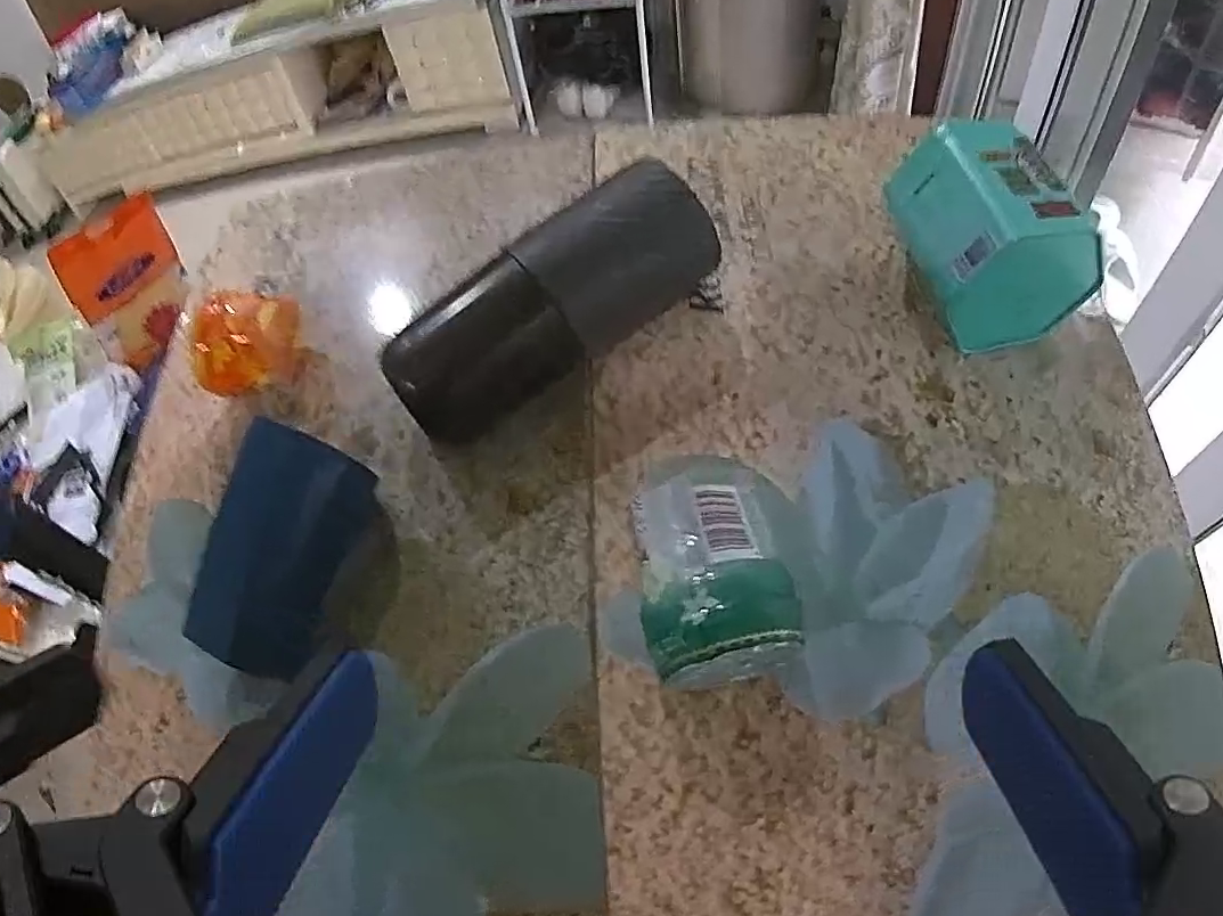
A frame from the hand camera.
Which way across the photo must the large black cylinder be dragged so that it reaches the teal box near [999, 242]? Answer right or left.

right

Does the large black cylinder have a width above 1.1 inches? Reply YES or NO.

YES

